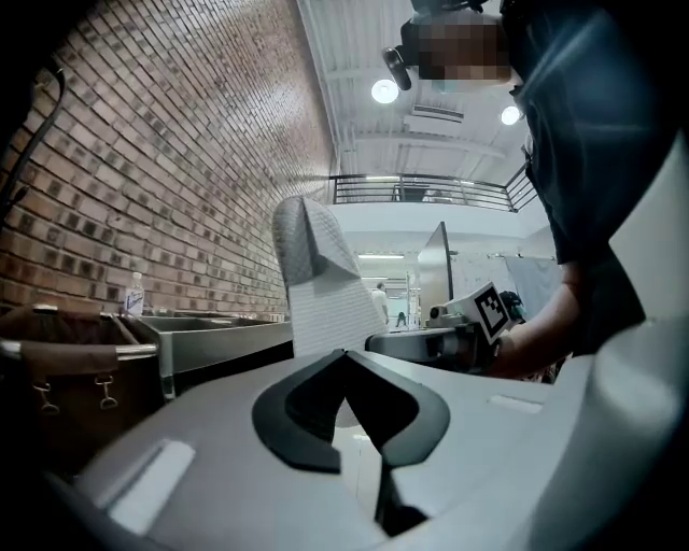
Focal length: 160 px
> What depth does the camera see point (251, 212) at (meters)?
1.031
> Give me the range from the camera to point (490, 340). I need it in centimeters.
14.5
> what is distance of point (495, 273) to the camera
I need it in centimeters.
175.6
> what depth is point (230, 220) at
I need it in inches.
33.3
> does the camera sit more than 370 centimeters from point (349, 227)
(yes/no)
no
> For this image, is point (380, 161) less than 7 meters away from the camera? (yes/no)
yes
